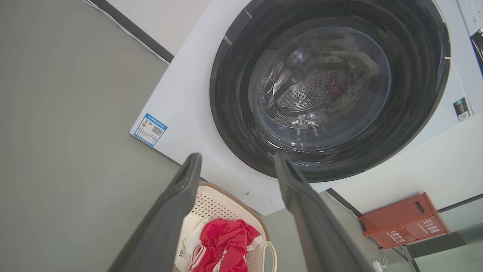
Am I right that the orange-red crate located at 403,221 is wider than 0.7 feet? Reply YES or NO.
YES
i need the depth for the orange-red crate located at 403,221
4 feet
